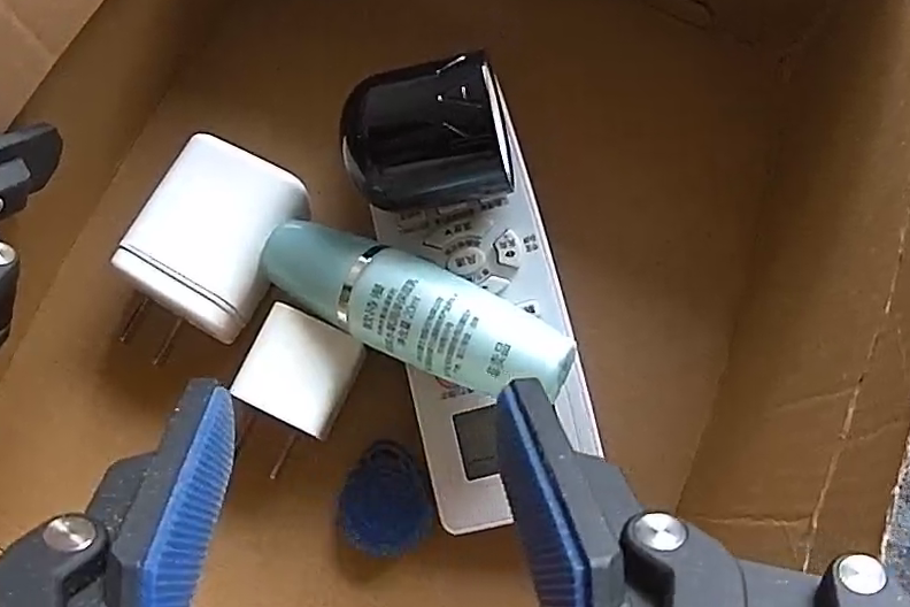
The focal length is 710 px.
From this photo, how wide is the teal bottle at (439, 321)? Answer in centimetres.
2.5
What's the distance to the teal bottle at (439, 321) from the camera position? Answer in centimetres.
16.8
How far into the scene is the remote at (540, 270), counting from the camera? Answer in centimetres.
19.4
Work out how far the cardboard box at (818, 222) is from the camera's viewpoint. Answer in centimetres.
17.1
